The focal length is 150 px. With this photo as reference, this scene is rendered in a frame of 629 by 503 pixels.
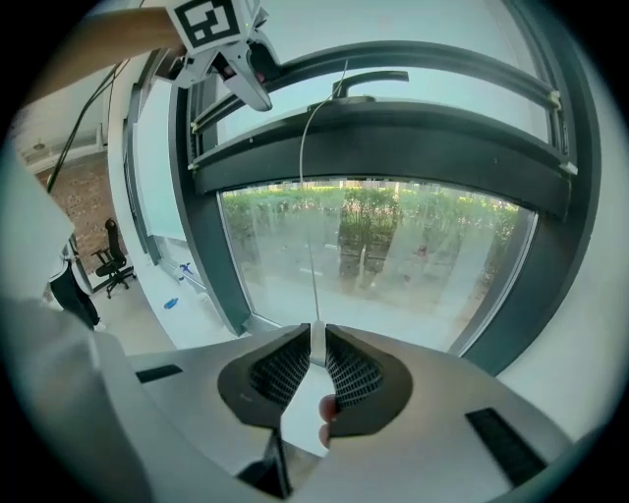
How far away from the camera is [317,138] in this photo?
0.190 m

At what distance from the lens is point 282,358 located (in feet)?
0.244

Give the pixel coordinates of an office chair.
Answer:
(113, 259)

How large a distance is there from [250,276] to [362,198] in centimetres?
50.4

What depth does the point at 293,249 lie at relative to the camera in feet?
1.401

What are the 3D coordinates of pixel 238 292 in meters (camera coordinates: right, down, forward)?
(-0.331, 0.166, 0.570)

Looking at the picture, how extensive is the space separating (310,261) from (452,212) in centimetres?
36.3

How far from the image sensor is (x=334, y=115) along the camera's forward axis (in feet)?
0.533

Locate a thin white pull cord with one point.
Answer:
(301, 171)

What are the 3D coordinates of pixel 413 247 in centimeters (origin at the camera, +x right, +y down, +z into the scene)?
(20.8, -1.2, 29.0)

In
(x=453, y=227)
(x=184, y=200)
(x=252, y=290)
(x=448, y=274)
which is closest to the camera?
(x=453, y=227)

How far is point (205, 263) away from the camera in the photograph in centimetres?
42.9

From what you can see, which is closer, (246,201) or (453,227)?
(453,227)

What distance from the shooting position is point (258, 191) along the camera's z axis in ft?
1.217

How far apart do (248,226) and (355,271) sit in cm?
35.7

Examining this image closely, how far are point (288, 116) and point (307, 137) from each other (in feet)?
0.146

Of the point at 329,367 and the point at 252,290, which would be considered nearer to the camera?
the point at 329,367

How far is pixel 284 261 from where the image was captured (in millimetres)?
467

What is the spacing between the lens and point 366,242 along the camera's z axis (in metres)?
0.329
